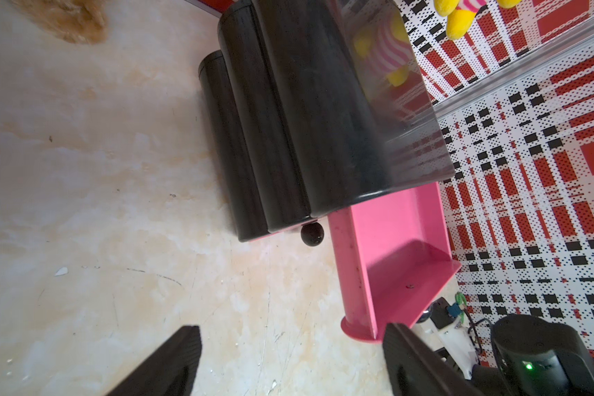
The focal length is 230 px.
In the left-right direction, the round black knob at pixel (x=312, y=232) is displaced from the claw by 2.9 cm right.
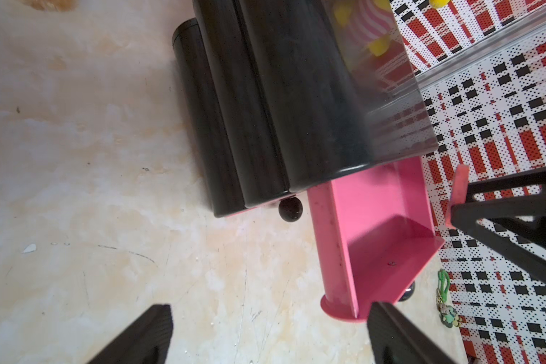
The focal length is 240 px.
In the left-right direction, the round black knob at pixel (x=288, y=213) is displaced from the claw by 2.6 cm right.
